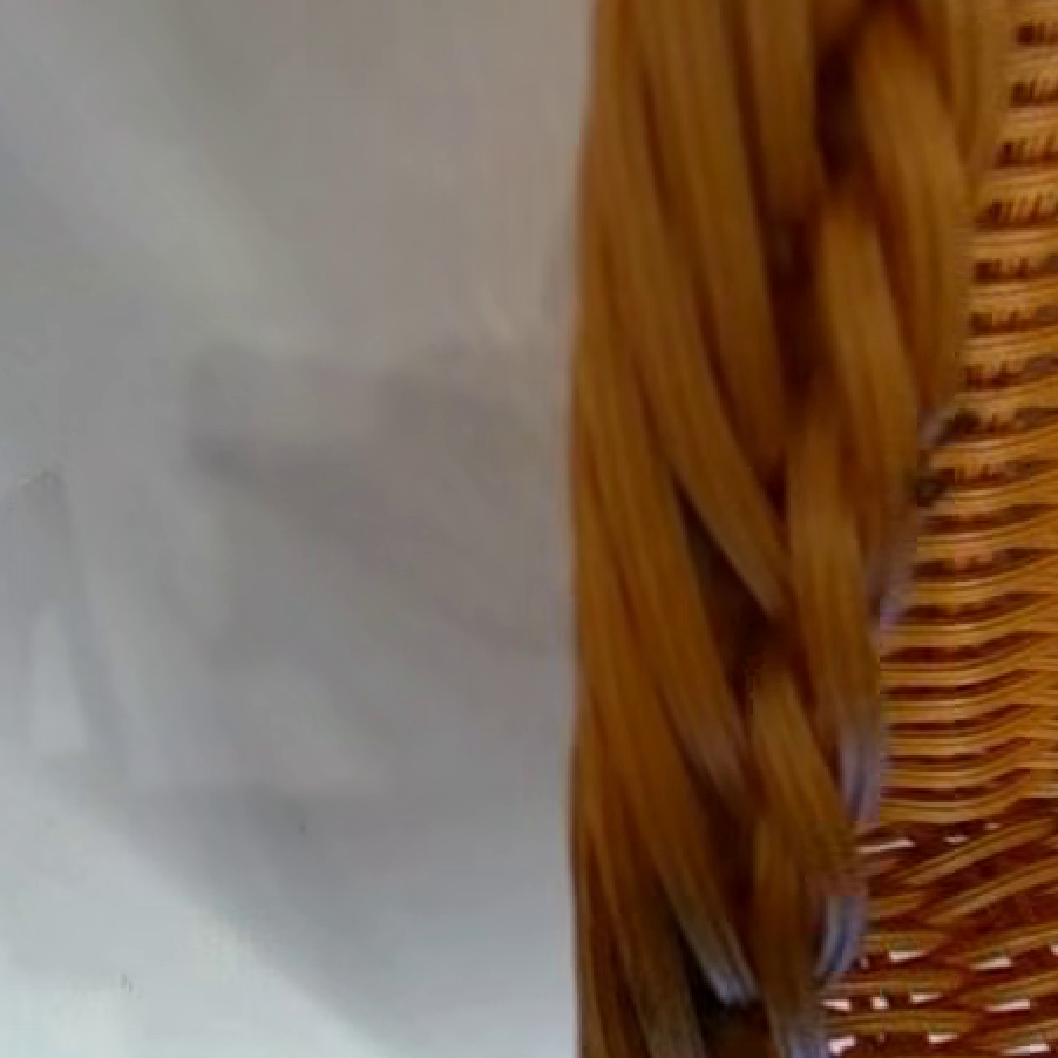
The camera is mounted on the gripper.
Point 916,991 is 2.7 cm above the table.
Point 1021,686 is 1.5 cm above the table.
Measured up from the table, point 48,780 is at 0.0 cm.
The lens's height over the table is 13.7 cm.
